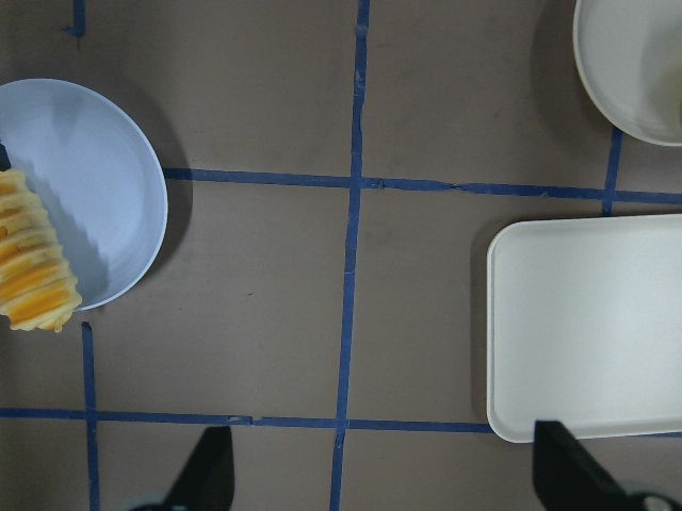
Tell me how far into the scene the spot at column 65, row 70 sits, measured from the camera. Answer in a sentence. The spot at column 65, row 70 has a depth from the camera of 42.9 cm.
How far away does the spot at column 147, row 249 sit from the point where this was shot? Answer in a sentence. Looking through the camera, the spot at column 147, row 249 is about 43.9 cm away.
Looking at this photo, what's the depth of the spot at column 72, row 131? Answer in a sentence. The range from the camera to the spot at column 72, row 131 is 43.5 cm.
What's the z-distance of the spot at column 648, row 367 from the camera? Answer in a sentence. The picture puts the spot at column 648, row 367 at a depth of 49.3 cm.
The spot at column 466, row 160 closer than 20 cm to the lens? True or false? false
